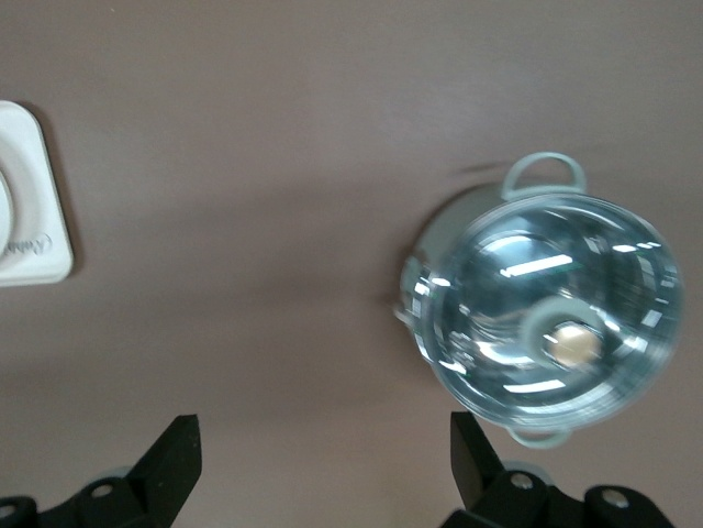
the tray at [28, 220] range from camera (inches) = 21.1
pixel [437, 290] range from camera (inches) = 16.4
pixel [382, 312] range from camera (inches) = 21.8
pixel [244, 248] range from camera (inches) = 21.2
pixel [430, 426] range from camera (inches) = 23.4
